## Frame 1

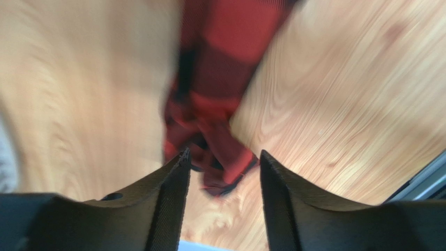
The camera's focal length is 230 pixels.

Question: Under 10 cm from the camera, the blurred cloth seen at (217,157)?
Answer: No.

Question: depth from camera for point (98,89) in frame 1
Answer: 21.3 cm.

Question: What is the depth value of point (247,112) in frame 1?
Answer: 21.4 cm.

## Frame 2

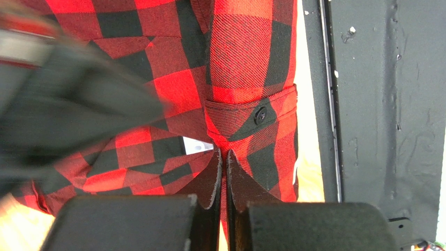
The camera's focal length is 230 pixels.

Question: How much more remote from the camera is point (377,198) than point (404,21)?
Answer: 6.7 cm.

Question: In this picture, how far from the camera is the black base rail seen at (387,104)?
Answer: 24.6 cm.

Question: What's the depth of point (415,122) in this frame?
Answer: 25.2 cm.

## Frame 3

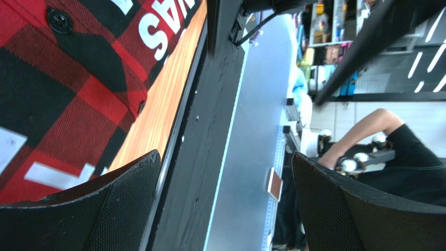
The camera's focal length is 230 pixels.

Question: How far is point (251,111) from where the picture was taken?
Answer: 52.2 cm.

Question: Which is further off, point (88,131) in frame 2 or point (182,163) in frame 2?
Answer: Point (182,163) in frame 2.

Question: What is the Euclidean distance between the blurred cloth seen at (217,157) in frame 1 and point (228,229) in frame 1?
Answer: 16.7 cm.

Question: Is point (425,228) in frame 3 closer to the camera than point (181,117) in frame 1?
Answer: Yes.

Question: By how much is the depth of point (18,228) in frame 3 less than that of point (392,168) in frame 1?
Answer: 18.8 cm.

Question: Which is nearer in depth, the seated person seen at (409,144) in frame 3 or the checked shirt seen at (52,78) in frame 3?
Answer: The checked shirt.

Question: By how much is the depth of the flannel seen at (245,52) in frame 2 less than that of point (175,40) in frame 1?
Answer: 5.1 cm.

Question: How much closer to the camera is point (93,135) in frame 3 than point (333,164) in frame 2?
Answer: 12.0 cm.

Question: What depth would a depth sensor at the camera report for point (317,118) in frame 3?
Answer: 404.2 cm.

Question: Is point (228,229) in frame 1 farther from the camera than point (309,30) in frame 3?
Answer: No.

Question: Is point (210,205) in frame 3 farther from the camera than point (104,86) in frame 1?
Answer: Yes.

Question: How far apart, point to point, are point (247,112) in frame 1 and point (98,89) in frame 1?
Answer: 14.3 cm.

